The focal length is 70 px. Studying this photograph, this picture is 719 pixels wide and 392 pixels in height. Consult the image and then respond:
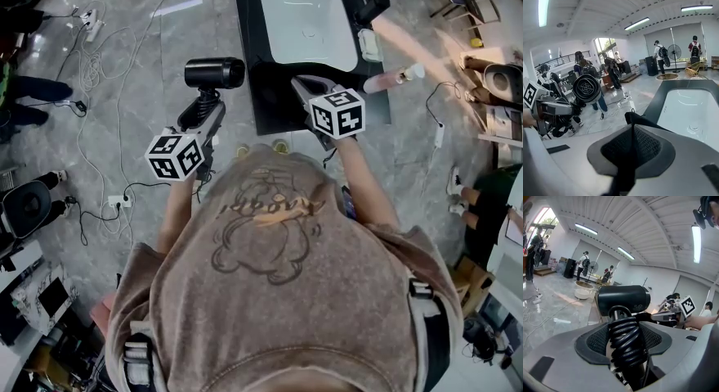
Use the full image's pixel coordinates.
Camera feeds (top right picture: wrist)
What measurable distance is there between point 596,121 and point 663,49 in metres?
3.38

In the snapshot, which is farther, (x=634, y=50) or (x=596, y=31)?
(x=634, y=50)

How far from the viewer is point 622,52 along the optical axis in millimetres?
4882

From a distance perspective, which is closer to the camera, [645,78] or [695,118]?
[695,118]

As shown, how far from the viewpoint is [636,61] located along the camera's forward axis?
15.162 feet

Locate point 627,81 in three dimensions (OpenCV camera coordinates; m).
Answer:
(0.350, -0.861, 3.685)

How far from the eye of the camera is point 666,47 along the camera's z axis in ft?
9.87

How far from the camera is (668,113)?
0.31 m

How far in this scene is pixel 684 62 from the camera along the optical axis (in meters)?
2.68

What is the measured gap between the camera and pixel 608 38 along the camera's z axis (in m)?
3.18

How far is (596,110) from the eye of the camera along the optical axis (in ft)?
7.37

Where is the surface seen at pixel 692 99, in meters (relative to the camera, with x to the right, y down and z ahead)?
(0.439, 0.020, 0.315)

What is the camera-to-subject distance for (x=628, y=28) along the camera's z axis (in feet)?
7.83

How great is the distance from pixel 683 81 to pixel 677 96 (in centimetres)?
23.9

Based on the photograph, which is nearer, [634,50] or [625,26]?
[625,26]

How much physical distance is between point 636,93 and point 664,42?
3688 millimetres

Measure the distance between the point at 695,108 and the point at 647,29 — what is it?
17.031 feet
